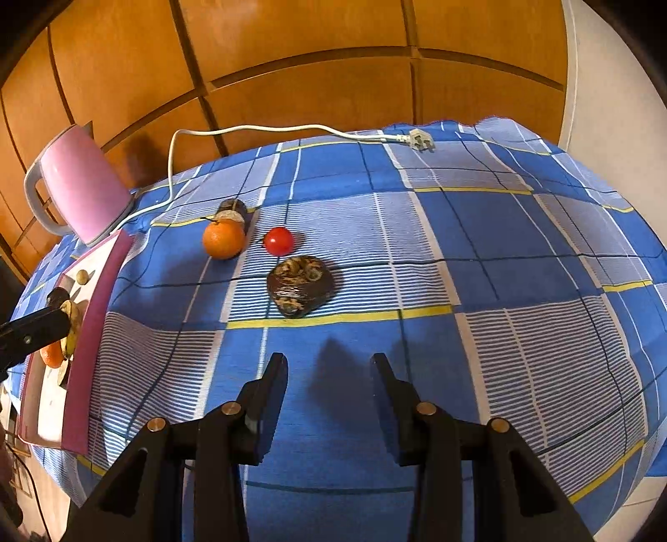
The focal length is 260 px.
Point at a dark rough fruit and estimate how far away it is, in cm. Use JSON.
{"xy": [299, 284], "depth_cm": 16.8}
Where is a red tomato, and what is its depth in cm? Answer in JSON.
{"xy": [279, 242], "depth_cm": 21.1}
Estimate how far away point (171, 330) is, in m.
0.187
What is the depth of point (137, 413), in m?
0.122
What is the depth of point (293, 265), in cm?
17.3
